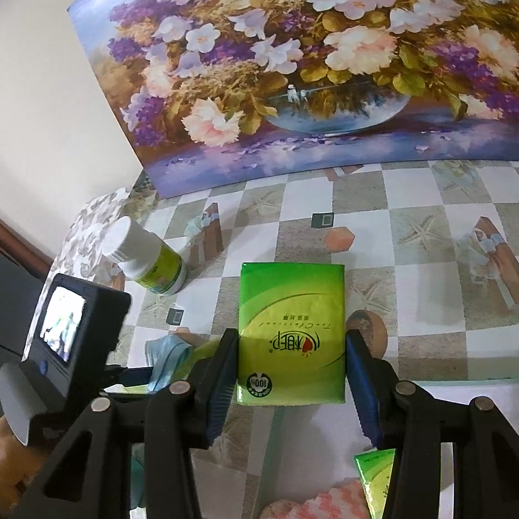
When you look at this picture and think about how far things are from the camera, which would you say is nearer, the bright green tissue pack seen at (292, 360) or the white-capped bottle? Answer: the bright green tissue pack
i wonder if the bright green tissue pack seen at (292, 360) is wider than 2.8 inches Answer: no
